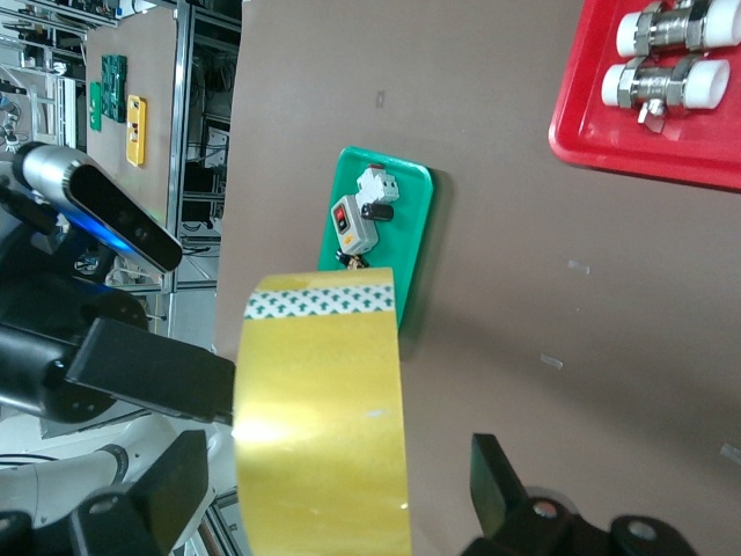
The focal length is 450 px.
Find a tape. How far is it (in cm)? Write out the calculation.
Pixel: (325, 430)
Edge pixels: (233, 422), (402, 411)
Size in the image = √((402 − 233)² + (422 − 411)²) = 169 px
Actual size ≈ 4.3 cm
Distance = focal length × actual size ÷ size in the image = 450 × 4.3 ÷ 169 = 11.4 cm
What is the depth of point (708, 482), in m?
0.45
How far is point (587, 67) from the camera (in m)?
0.52
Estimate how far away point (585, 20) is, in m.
0.51
